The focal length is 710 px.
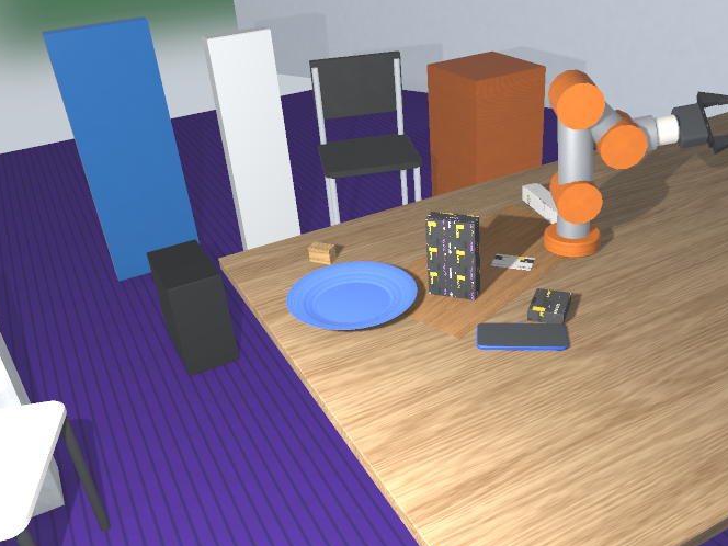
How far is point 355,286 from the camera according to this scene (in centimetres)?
149.1

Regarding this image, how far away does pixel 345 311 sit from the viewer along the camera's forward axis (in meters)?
1.409

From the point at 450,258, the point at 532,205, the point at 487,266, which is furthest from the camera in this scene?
the point at 532,205

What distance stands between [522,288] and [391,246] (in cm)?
34.7

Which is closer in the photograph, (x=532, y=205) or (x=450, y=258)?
(x=450, y=258)

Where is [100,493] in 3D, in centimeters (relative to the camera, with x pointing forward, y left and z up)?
(219.6, 80.9, -67.9)

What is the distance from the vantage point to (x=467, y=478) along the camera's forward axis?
1003mm

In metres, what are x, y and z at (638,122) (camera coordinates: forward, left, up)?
(1.422, -0.554, 0.304)

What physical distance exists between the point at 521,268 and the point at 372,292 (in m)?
0.325

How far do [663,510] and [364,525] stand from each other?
47.58 inches

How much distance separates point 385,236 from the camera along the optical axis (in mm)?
1694

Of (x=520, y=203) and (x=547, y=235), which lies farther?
(x=520, y=203)

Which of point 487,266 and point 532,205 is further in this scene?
point 532,205

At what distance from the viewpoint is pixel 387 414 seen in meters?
1.138

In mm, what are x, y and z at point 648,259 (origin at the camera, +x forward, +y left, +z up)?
(1494, -606, 29)

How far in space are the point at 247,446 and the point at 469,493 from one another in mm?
1464

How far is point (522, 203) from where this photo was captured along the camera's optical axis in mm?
1790

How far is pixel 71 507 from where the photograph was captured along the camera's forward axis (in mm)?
2160

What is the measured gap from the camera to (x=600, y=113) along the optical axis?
54.09 inches

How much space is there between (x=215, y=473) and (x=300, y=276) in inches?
38.13

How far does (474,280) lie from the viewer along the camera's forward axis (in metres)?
1.389

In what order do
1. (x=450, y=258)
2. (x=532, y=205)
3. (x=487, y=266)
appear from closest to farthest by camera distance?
(x=450, y=258)
(x=487, y=266)
(x=532, y=205)

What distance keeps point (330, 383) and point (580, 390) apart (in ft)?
1.374
